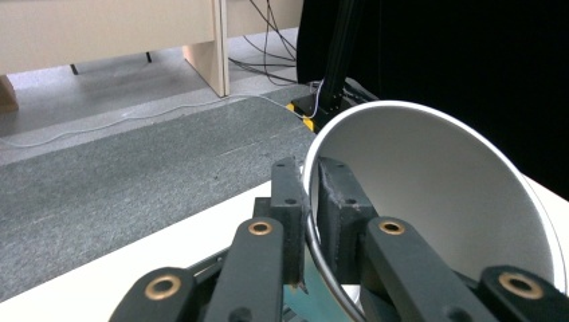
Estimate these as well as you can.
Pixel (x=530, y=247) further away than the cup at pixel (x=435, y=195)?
no

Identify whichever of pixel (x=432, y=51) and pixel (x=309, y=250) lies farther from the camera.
pixel (x=432, y=51)

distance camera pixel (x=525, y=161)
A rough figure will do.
approx. 95 centimeters

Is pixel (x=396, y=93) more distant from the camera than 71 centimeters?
yes

